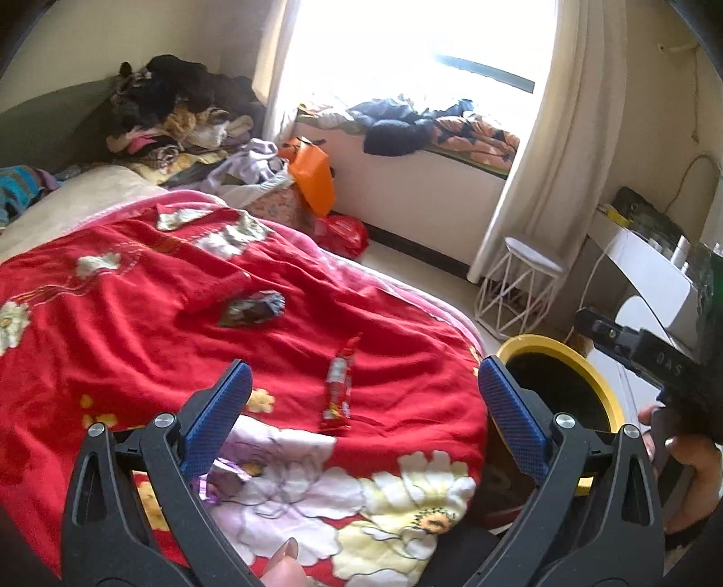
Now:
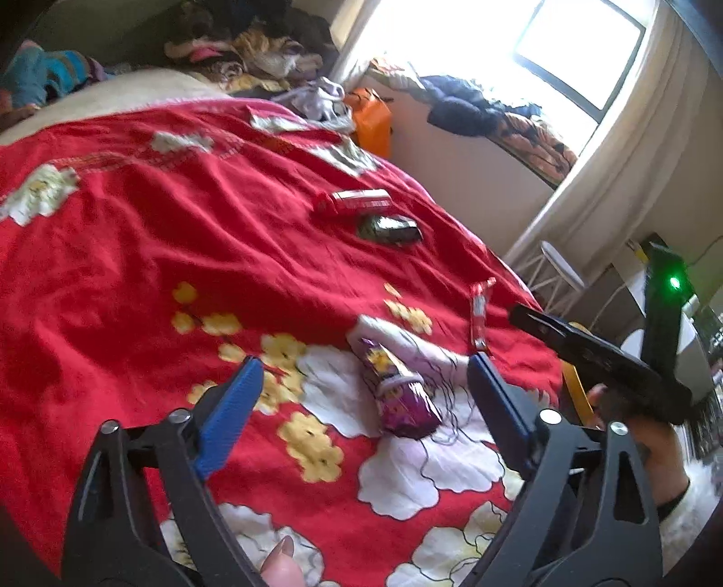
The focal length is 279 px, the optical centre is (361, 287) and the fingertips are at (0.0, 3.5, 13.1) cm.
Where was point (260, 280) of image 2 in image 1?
[122, 389]
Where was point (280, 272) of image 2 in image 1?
[138, 380]
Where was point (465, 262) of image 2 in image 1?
[337, 319]
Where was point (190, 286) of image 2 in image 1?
[88, 396]
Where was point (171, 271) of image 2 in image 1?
[75, 387]
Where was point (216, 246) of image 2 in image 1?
[98, 365]
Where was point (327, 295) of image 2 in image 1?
[171, 393]
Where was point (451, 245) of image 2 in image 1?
[322, 304]
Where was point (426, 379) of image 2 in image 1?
[252, 459]
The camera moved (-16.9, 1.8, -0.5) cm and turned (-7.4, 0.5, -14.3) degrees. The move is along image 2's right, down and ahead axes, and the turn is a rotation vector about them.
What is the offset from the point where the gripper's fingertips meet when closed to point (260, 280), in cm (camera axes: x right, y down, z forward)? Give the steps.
Same point in image 1: (122, 389)
Lens distortion: too large to triangulate
Depth by eye ≈ 17.8 cm
Right of the camera ≈ -6.8 cm
Down from the camera ≈ -0.4 cm
Offset = (right, down, depth) − fingertips = (-6.8, -0.4, 17.8) − (0.0, 3.5, 13.1) = (-6.8, -3.9, 4.7) cm
Would closing now pinch that exact spot? no
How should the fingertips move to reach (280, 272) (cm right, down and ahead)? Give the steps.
Same point in image 1: (138, 380)
Lens distortion: too large to triangulate
Depth by eye ≈ 19.1 cm
Right of the camera ≈ -5.7 cm
Down from the camera ≈ -1.0 cm
Offset = (right, down, depth) − fingertips = (-5.7, -1.0, 19.1) − (0.0, 3.5, 13.1) = (-5.7, -4.5, 6.0) cm
Would closing now pinch that exact spot? no
